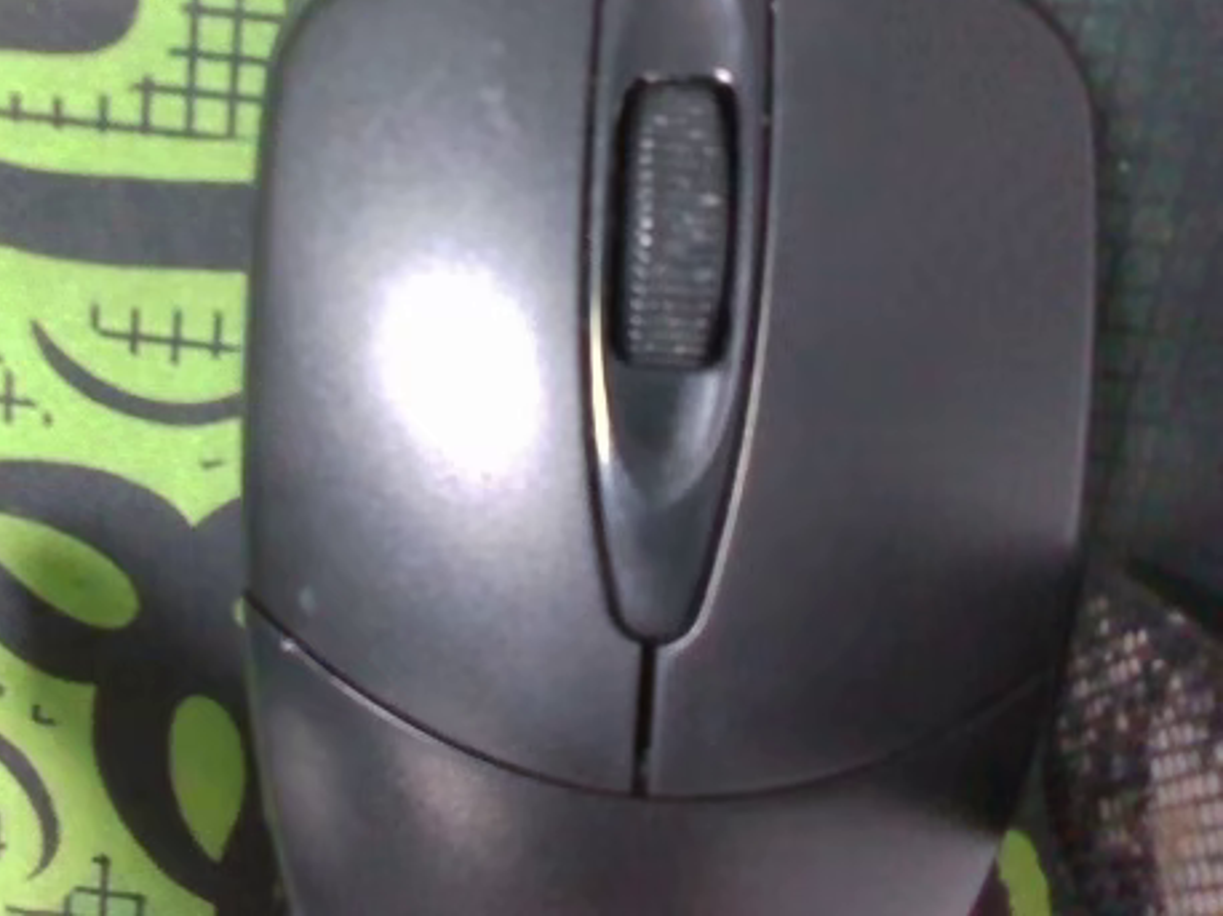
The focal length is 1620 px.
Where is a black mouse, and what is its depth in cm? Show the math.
Location: (663, 359)
Opposite edges: (249, 377), (1088, 377)
Size in the image = 1088 - 249 = 839 px
True size ≈ 5.8 cm
Depth = focal length · true size / size in the image = 1620 · 5.8 / 839 = 11.2 cm
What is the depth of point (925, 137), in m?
0.109
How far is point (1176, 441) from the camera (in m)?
0.138
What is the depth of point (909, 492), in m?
0.109
